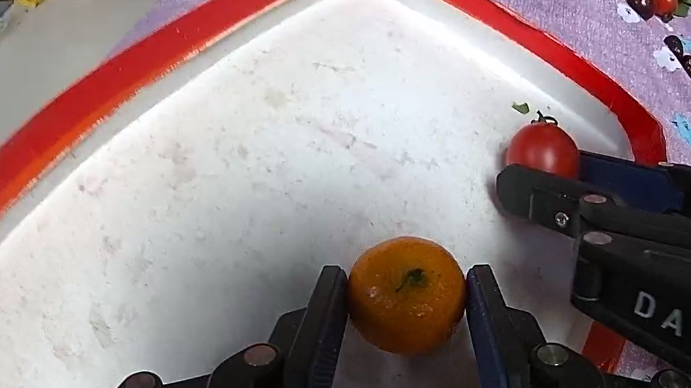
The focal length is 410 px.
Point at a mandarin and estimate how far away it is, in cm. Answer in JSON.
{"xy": [405, 295], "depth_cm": 10.4}
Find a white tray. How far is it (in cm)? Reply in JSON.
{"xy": [191, 147], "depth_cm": 14.5}
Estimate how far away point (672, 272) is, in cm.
6.7
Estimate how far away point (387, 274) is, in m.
0.11
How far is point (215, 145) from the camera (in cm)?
14.8
